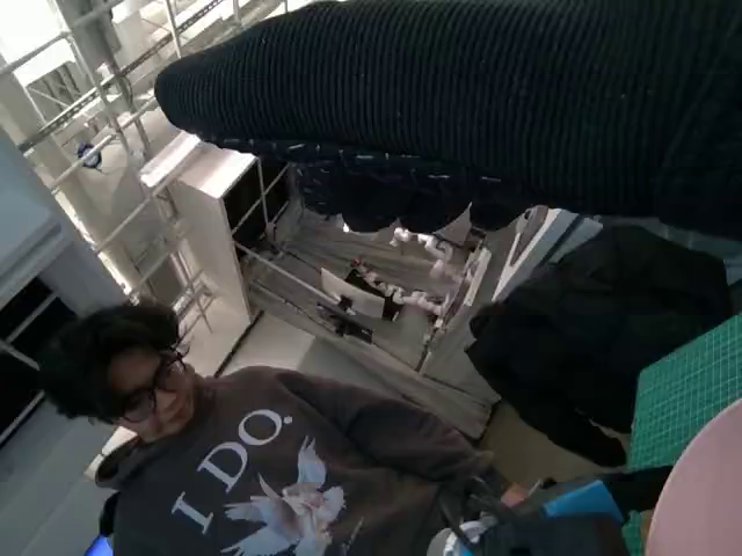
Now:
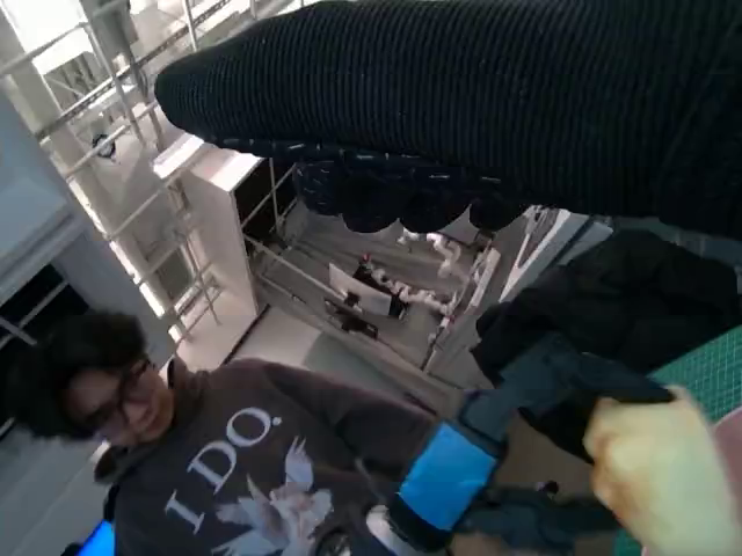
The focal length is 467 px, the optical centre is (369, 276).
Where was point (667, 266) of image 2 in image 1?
[657, 261]
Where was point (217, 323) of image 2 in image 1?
[210, 332]
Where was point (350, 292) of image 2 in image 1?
[343, 296]
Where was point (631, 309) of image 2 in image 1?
[623, 305]
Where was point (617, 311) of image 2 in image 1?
[609, 306]
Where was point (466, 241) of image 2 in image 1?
[457, 241]
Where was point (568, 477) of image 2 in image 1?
[565, 474]
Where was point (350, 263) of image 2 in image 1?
[342, 267]
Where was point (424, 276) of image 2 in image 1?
[417, 277]
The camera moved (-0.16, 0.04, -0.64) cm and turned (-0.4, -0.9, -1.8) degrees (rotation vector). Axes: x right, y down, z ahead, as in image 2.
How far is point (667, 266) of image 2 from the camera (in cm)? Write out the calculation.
Match in image 1: (657, 261)
Lens distortion: small
With the camera's turn undone = (657, 261) rotated by (0.4, 0.9, 1.8) degrees = (668, 267)
Shift in x = 668 - 667 = 1 px, too small to triangulate
Depth by eye ~ 128.1 cm
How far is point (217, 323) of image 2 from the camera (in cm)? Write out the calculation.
Match in image 1: (210, 332)
Lens distortion: small
With the camera's turn undone = (210, 332) rotated by (0.4, 0.9, 1.8) degrees = (217, 324)
Shift in y = 324 - 323 = 1 px, too small to triangulate
Depth by eye ~ 511.4 cm
